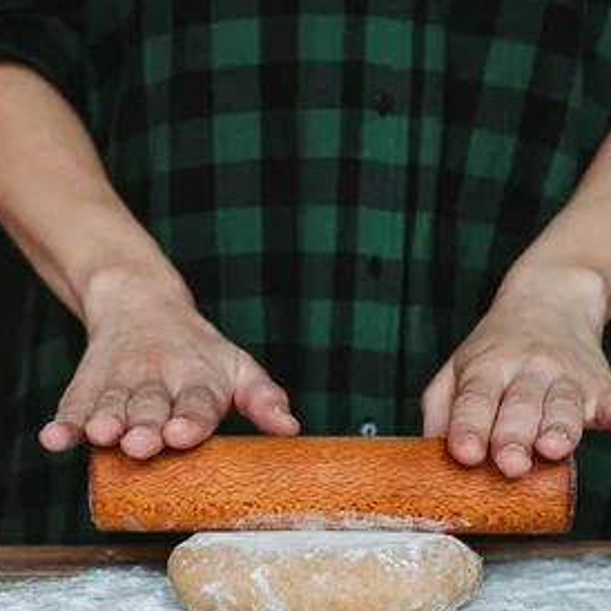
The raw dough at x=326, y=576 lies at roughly 1.146 meters from the camera.
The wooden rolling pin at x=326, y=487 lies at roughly 1.197 meters from the camera.
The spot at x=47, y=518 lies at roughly 1.532 meters from the camera.
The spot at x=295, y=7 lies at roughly 1.444 meters from the camera.
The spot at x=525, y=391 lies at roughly 1.224 meters from the camera.
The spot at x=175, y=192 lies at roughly 1.478 meters from the camera.
